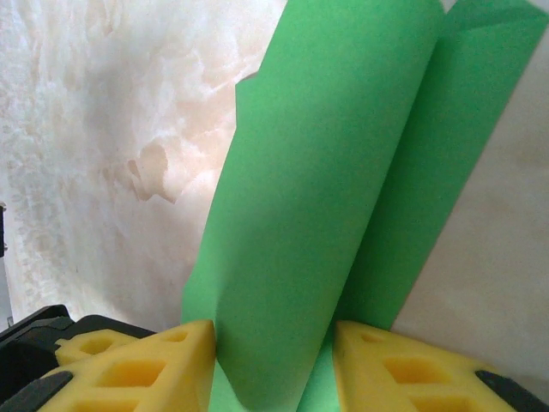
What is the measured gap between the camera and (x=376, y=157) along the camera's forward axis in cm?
7.4

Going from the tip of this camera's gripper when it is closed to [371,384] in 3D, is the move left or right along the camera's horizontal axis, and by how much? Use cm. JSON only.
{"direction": "right", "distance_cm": 1.8}

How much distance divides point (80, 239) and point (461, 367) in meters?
0.256

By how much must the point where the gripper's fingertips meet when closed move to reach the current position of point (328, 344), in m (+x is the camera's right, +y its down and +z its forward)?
(0.015, 0.003, 0.002)

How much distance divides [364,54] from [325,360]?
8.0 centimetres

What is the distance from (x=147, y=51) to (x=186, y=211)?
0.235 feet

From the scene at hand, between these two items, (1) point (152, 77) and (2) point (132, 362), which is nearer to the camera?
(2) point (132, 362)

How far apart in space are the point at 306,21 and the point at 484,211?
0.194ft

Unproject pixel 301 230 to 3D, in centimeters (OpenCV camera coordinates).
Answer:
(0.7, 0.5, 8.4)

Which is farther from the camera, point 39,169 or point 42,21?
point 39,169

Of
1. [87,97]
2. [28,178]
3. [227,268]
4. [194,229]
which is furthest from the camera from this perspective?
[28,178]

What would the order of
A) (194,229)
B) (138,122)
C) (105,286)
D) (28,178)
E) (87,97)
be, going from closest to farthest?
(194,229) → (138,122) → (87,97) → (105,286) → (28,178)

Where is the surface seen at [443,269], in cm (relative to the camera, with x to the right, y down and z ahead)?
(3.7, 1.3, 7.3)

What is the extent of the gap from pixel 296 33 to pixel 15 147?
39.9 cm

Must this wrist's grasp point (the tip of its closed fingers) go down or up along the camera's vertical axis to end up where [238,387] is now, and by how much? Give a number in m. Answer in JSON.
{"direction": "down", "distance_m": 0.017}

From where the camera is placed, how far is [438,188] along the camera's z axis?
72 millimetres

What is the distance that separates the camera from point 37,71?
26.4cm

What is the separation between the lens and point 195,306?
131 millimetres

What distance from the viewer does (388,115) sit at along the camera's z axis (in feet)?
0.233

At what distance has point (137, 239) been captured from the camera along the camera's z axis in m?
0.178

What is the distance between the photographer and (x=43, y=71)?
9.97 inches

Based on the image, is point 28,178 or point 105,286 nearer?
point 105,286

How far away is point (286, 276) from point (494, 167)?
5.2 centimetres

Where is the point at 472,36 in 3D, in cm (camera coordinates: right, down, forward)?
(3.8, -3.3, 6.3)

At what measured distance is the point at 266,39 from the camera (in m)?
0.098

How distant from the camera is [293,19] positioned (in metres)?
0.085

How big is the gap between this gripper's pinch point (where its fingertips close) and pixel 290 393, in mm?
17
